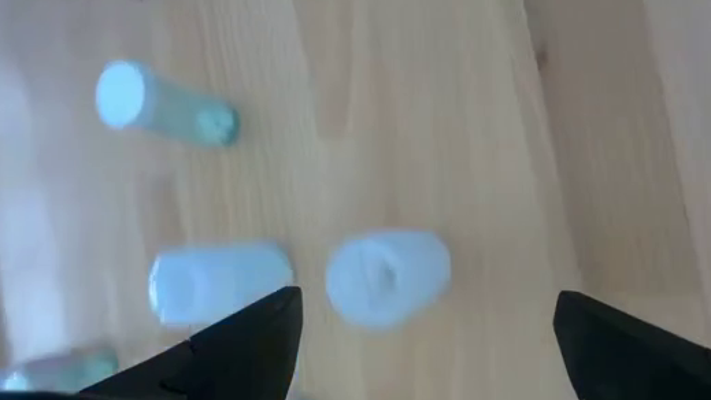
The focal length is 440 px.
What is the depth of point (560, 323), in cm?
10.5
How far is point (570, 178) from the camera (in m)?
0.22
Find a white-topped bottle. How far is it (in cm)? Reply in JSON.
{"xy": [144, 102], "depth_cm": 17.3}
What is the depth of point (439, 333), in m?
0.20
